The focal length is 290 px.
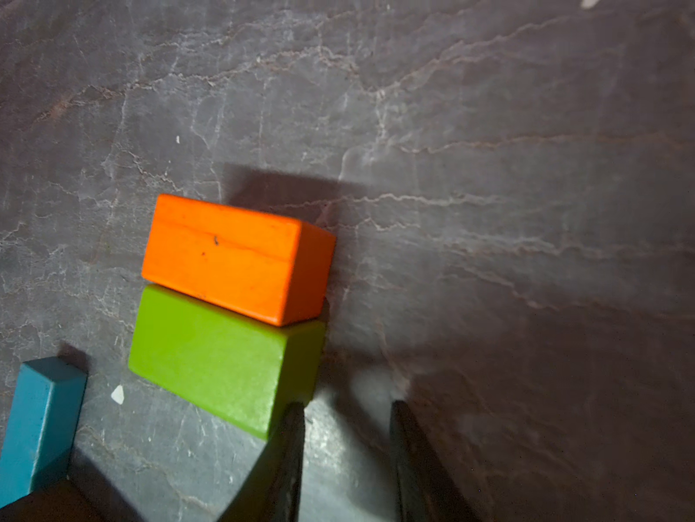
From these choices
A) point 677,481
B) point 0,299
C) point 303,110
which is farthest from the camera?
point 0,299

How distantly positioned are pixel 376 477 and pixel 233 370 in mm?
60

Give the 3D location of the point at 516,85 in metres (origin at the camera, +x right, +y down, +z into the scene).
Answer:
(0.056, -0.054, 0.096)

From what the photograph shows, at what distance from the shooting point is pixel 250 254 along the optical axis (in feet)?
0.293

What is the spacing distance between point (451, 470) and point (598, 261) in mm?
74

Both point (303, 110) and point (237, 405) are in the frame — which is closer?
point (237, 405)

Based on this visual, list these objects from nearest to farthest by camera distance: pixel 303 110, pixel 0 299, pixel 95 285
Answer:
pixel 303 110
pixel 95 285
pixel 0 299

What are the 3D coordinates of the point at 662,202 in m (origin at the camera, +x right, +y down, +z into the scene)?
(0.088, -0.015, 0.082)

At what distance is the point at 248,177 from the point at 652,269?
0.141 meters

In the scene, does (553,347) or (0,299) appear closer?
(553,347)

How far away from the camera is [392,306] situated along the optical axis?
10.4 centimetres

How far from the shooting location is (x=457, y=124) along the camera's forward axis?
101mm

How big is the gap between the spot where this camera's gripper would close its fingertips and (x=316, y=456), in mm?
25

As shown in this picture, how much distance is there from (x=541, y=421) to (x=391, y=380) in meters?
0.045

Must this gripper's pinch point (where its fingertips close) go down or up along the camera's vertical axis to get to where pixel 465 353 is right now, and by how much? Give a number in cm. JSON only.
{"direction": "up", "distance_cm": 2.1}

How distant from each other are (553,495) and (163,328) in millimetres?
130

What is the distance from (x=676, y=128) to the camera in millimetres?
82

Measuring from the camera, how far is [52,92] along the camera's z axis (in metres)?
0.183

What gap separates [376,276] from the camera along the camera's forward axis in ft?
0.350

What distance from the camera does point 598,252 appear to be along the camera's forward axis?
3.40 inches

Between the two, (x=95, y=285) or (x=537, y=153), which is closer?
(x=537, y=153)

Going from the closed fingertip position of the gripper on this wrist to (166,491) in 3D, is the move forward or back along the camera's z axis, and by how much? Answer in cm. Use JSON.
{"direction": "forward", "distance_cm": 3.4}

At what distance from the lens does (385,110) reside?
0.110 metres

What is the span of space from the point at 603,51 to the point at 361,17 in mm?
83

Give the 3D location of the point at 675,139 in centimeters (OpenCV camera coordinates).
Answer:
(9.2, -3.1, 8.2)

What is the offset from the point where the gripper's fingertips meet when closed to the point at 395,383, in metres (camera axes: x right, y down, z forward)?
(0.017, -0.010, 0.006)

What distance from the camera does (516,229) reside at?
0.307 ft
